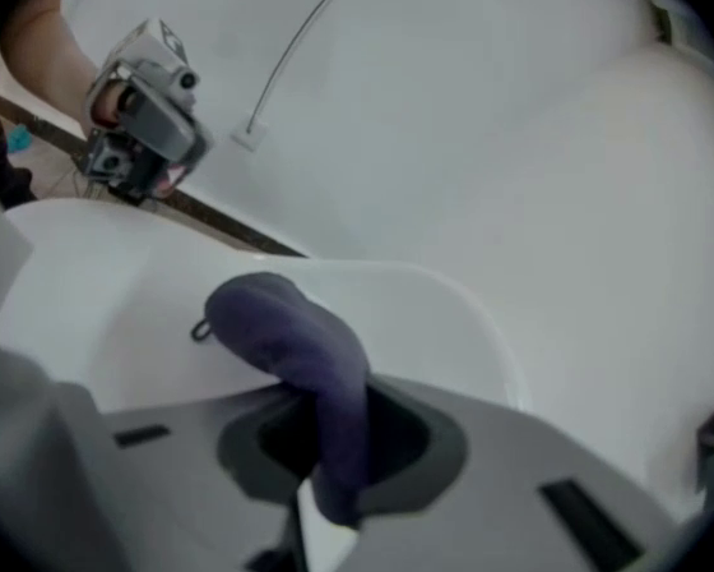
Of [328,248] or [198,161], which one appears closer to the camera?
[198,161]

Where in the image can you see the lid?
[110, 303]

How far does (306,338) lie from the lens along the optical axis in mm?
94

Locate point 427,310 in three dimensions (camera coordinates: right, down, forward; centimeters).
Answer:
(9.3, 3.3, 24.5)

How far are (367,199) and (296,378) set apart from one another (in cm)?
73.6

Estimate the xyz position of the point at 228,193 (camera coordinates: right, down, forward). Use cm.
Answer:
(-45.0, -32.9, 55.8)

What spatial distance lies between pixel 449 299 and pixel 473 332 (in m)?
0.051

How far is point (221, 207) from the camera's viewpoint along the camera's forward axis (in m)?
0.579

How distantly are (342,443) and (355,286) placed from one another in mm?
204

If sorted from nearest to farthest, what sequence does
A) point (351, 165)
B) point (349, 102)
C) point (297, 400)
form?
point (297, 400)
point (349, 102)
point (351, 165)

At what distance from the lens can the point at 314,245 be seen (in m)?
0.821

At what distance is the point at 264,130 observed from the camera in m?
0.449

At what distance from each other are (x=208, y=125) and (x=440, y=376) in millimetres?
825

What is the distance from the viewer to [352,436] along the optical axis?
0.273 ft

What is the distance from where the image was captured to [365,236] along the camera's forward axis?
2.760ft

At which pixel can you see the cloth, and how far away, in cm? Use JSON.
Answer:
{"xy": [304, 350], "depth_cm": 9.2}

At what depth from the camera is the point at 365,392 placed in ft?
0.296

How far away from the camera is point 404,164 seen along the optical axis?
0.626 metres

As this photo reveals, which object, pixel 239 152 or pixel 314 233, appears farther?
pixel 314 233
